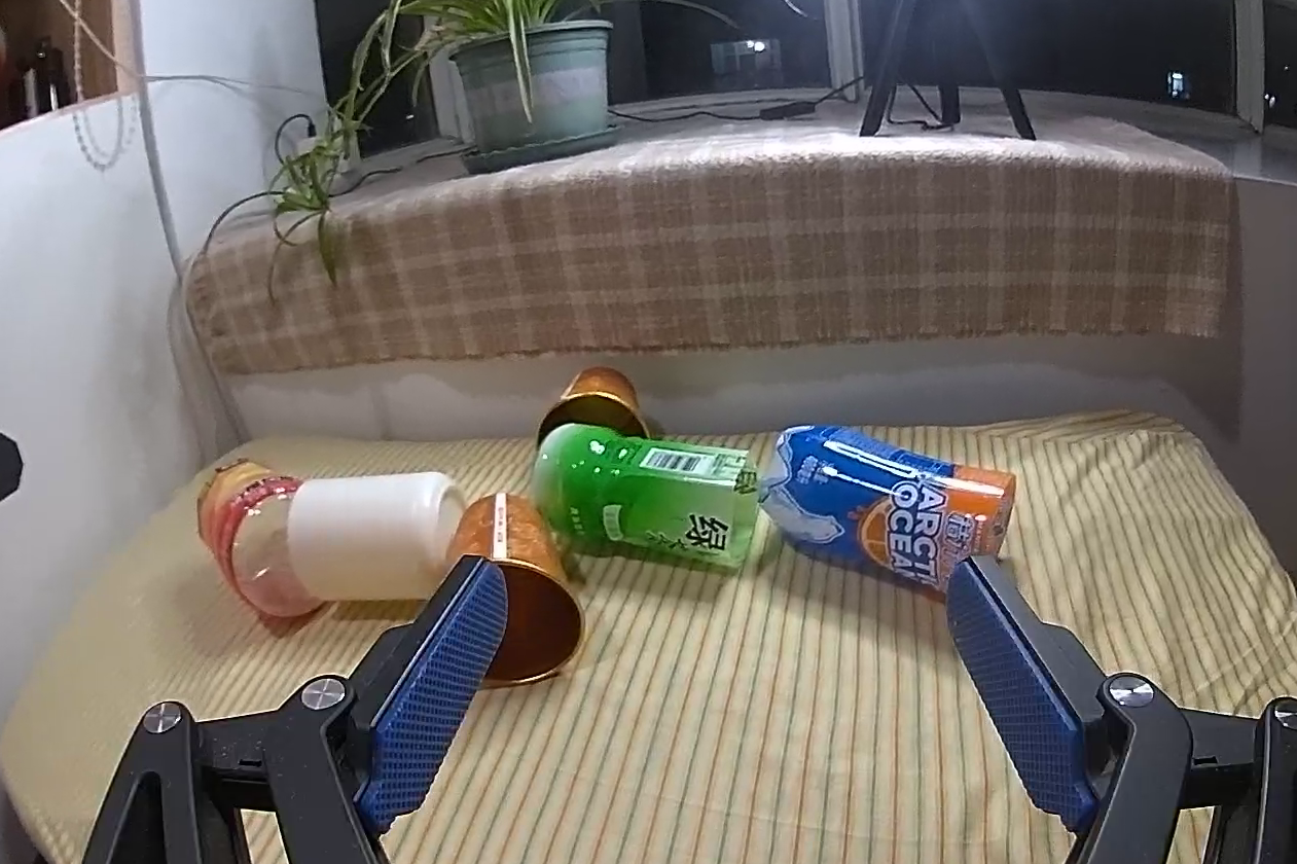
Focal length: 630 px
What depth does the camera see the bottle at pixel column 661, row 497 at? It's about 31.4 centimetres away.
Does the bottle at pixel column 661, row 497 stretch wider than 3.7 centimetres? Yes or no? Yes.
